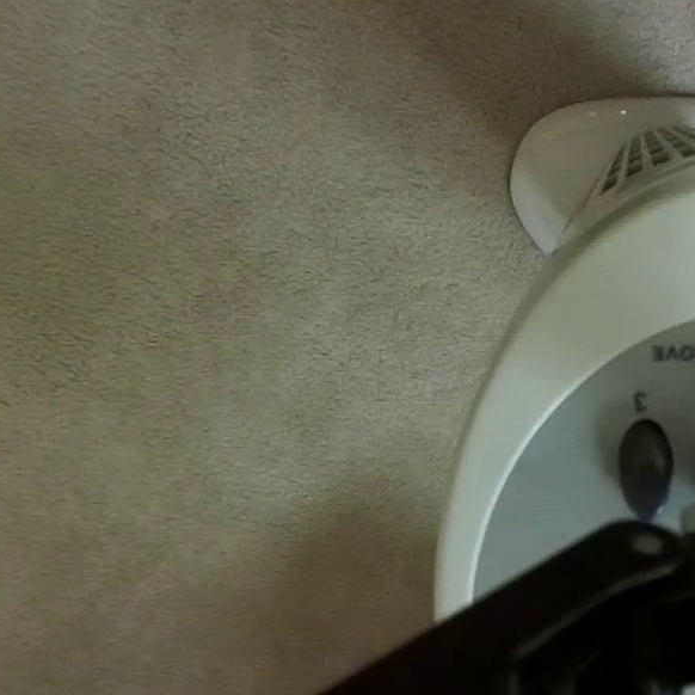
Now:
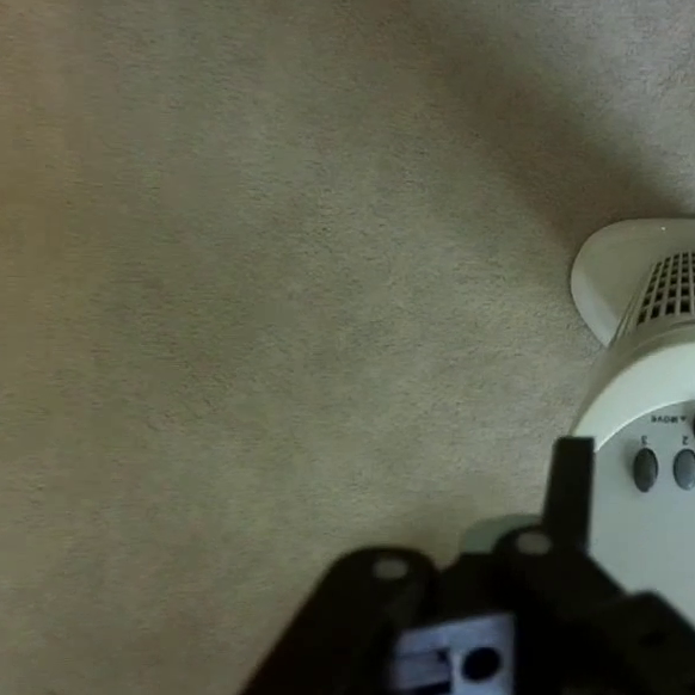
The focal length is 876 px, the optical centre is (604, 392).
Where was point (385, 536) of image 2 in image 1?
[305, 515]
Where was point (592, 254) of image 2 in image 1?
[537, 149]
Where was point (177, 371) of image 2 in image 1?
[23, 330]
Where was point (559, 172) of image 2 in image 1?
[486, 45]
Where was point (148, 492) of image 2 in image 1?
[7, 481]
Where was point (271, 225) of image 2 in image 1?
[120, 133]
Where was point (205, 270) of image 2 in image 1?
[42, 197]
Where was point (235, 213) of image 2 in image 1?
[71, 120]
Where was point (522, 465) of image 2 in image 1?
[467, 421]
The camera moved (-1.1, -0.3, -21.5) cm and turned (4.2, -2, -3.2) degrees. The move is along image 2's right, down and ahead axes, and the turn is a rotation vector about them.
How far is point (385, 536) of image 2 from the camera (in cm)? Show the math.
Same point in image 1: (305, 515)
Lens distortion: small
Without the rotation = (305, 515) rotated by (-4.2, 2, 3.2) degrees = (327, 563)
Parallax in x = 327 - 385 = -58 px
Pixels from centre = 327 - 604 = -277 px
Depth = (focal length × move right - pixels from centre × move ahead) / parallax = (876 × (-1.1) - (-277) × (-21.5)) / (-58) = (-963.6 - 5955.5) / (-58) = -6919.1 / (-58) = 119.3 cm
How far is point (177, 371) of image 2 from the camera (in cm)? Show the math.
Same point in image 1: (23, 330)
Lens distortion: small
Without the rotation = (23, 330) rotated by (-4.2, 2, 3.2) degrees = (71, 364)
Parallax in x = 71 - 177 = -106 px
Pixels from centre = 71 - 604 = -533 px
Depth = (focal length × move right - pixels from centre × move ahead) / parallax = (876 × (-1.1) - (-533) × (-21.5)) / (-106) = (-963.6 - 11459.5) / (-106) = -12423.1 / (-106) = 117.2 cm
